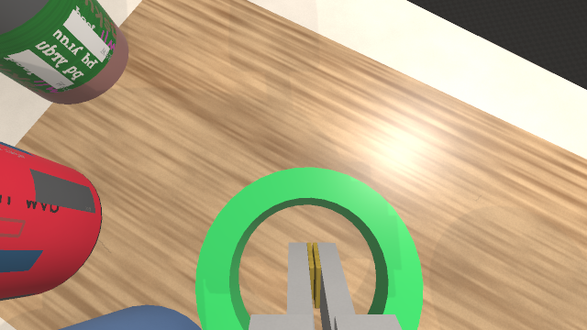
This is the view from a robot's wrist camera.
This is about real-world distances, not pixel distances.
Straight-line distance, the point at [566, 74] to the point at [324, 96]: 150 cm.
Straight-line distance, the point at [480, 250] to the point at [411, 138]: 7 cm.
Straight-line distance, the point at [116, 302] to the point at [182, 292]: 4 cm.
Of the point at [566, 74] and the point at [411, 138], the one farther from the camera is the point at [566, 74].
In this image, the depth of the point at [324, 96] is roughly 20 cm.
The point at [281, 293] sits 17 cm from the camera.
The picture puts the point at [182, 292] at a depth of 17 cm.
